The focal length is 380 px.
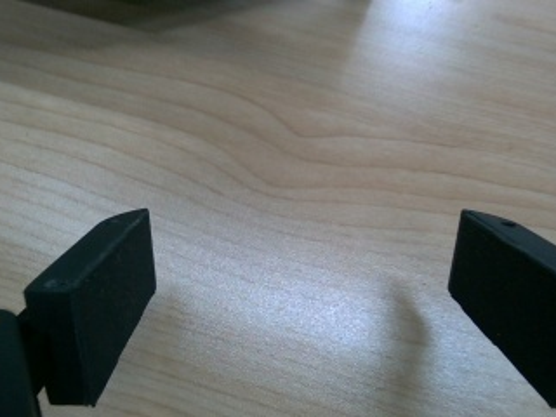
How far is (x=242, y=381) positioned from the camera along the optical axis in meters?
0.138

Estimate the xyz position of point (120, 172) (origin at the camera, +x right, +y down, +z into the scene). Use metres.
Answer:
(-0.073, -0.017, 0.173)

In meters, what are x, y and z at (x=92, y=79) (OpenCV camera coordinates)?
(-0.100, -0.070, 0.201)

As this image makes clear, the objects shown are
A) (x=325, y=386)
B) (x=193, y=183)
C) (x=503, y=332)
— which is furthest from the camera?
(x=193, y=183)

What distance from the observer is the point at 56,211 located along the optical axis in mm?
160

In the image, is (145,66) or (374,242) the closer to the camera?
(374,242)

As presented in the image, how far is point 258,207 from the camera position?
6.70 inches

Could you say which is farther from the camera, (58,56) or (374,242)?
(58,56)

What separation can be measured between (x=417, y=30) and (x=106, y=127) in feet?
0.656

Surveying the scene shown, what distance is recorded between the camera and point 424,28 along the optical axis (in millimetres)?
248

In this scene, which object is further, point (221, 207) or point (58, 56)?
point (58, 56)

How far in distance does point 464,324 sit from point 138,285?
5.19 inches

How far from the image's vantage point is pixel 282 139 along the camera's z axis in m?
0.192

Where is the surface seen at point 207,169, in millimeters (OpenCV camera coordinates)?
(-33, -19, 179)

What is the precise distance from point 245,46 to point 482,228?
0.181 metres

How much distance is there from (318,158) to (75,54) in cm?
15.1

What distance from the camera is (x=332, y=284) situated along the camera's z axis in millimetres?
157

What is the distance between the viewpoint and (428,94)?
0.214 m

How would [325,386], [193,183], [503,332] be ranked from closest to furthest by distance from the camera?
[503,332]
[325,386]
[193,183]

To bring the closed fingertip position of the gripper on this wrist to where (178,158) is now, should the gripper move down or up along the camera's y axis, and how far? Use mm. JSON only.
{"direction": "up", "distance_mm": 30}

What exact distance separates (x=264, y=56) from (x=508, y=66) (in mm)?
147

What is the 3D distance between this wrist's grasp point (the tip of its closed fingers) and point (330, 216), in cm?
6.1

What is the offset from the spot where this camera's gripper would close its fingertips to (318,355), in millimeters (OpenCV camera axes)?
(9, 49, 31)

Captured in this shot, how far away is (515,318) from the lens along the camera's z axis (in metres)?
0.083

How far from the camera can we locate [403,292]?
0.159 metres

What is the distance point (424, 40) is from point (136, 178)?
0.194m

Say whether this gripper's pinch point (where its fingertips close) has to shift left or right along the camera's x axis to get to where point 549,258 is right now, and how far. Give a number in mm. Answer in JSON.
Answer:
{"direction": "right", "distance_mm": 49}
